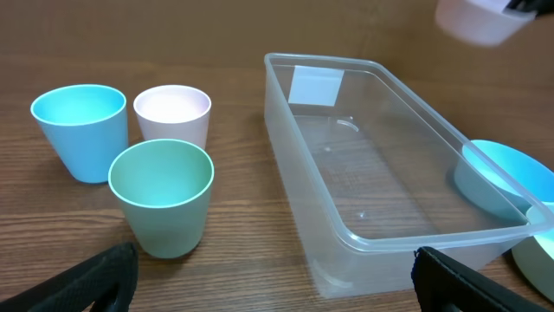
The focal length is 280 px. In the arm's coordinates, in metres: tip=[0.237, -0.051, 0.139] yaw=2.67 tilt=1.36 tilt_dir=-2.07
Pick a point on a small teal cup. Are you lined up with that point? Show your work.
Small teal cup: pixel (80, 112)
Spot straight below the gripper: below the picture
Gap right in the picture ≈ -0.198 m
Gap up in the picture ≈ 0.205 m
Picture right, in the arm's axes = (cos(yaw), sin(yaw)) = (cos(2.67), sin(2.67)) = (-0.891, 0.454)
Picture up, in the arm's axes = (-sin(yaw), cos(yaw)) = (-0.454, -0.891)
Move = gap right × picture right + gap up × picture up = -0.198 × (-0.891, 0.454) + 0.205 × (-0.454, -0.891) = (0.083, -0.273) m
New position = tip + move = (0.237, -0.051) + (0.083, -0.273) = (0.320, -0.324) m
Length of the move = √(0.083² + (-0.273)²) = 0.285 m
Lined up (within 0.02 m)? 0.285 ≥ 0.02, so no
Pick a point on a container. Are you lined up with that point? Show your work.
Container: pixel (366, 146)
Spot straight below the gripper: below the picture
Gap right in the picture ≈ 0.162 m
Gap up in the picture ≈ 0.299 m
Picture right, in the arm's axes = (cos(yaw), sin(yaw)) = (cos(2.67), sin(2.67)) = (-0.891, 0.454)
Picture up, in the arm's axes = (-sin(yaw), cos(yaw)) = (-0.454, -0.891)
Move = gap right × picture right + gap up × picture up = 0.162 × (-0.891, 0.454) + 0.299 × (-0.454, -0.891) = (-0.280, -0.193) m
New position = tip + move = (0.237, -0.051) + (-0.280, -0.193) = (-0.043, -0.244) m
Length of the move = √((-0.280)² + (-0.193)²) = 0.340 m
Lined up (within 0.02 m)? 0.340 ≥ 0.02, so no
